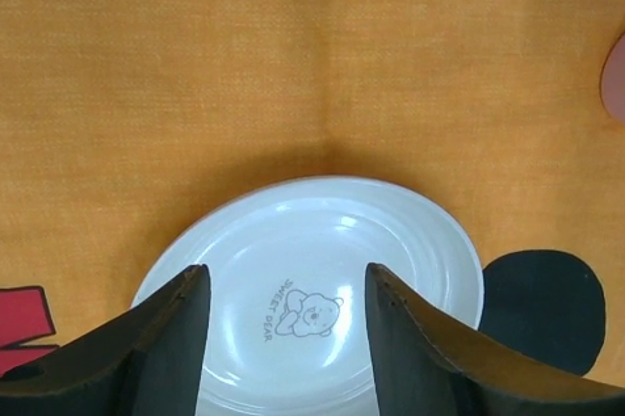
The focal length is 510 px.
camera depth of the plate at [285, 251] (centimetres): 27
